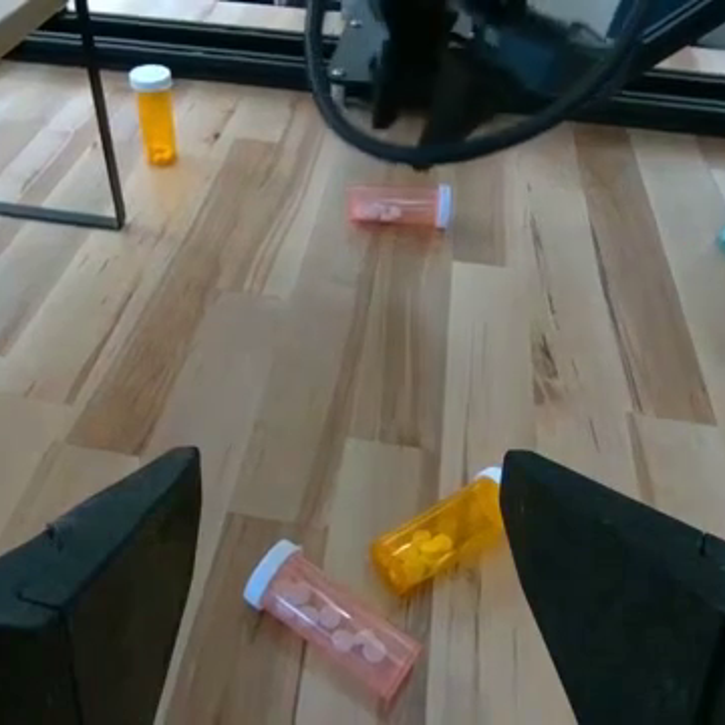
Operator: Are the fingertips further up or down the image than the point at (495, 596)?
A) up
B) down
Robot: A
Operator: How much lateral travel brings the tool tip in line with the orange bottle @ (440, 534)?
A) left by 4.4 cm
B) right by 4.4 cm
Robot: B
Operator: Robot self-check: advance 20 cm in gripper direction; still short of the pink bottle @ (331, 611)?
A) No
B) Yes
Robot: A
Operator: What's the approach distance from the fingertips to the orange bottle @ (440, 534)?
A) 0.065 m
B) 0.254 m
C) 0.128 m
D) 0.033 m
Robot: C
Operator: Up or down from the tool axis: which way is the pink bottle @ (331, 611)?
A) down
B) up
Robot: A
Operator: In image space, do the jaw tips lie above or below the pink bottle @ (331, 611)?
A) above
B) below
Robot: A
